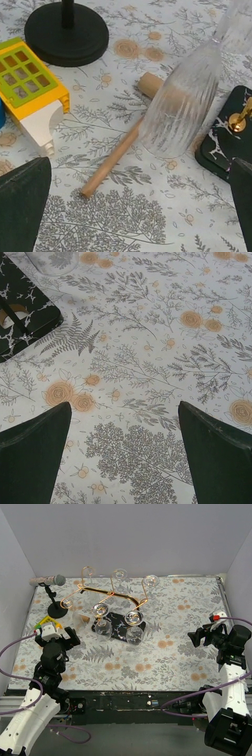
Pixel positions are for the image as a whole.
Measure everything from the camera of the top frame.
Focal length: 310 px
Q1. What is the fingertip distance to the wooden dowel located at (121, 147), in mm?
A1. 200 millimetres

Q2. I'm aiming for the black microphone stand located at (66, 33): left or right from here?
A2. left

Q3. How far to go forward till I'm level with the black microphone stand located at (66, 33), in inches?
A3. 11.1 inches

